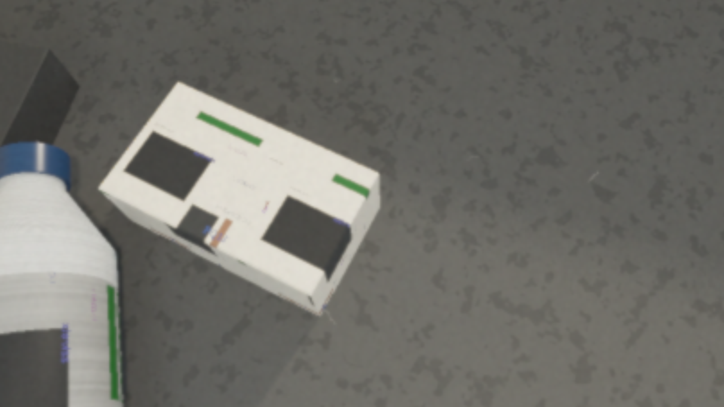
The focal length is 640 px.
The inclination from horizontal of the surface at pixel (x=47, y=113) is 90°.
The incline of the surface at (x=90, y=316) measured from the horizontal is 66°.
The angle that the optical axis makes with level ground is 68°.
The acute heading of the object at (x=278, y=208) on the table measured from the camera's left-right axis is 27°.
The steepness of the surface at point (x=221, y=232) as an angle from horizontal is 0°.
